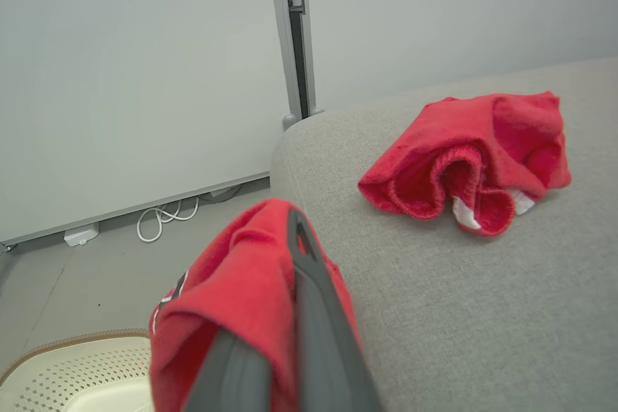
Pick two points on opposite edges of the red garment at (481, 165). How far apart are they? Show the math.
Actual size ≈ 16.3 cm
Opposite edges: (365, 174), (566, 159)
Size in the image = √((566 − 365)² + (174 − 159)²) = 202 px
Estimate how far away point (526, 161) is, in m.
0.235
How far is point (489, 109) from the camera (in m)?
0.204
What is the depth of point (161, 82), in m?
0.646
